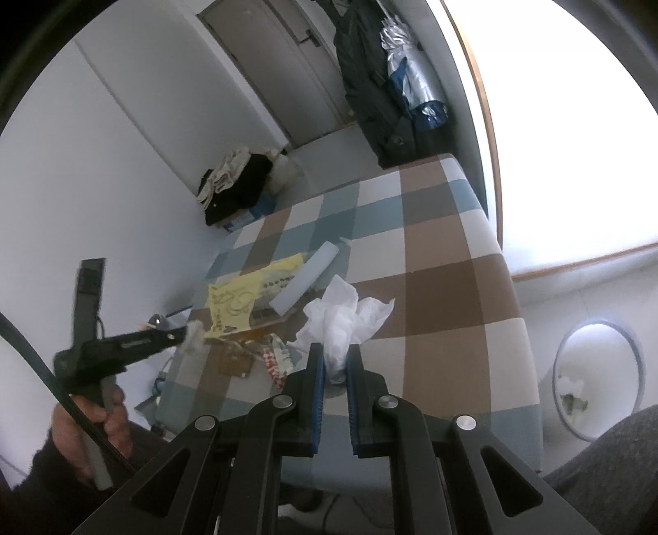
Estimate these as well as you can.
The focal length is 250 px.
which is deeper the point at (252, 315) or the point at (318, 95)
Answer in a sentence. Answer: Comparing the point at (252, 315) with the point at (318, 95), the object at greater depth is the point at (318, 95).
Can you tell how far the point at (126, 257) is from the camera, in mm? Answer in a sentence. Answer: The point at (126, 257) appears at a camera distance of 865 millimeters.
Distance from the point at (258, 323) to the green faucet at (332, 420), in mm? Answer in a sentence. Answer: I'd need a view that shows the green faucet, and this one doesn't.
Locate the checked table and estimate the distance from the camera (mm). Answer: (436, 288), 199 millimeters
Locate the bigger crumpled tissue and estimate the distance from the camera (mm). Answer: (341, 313), 138 millimeters
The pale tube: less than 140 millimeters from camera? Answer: no
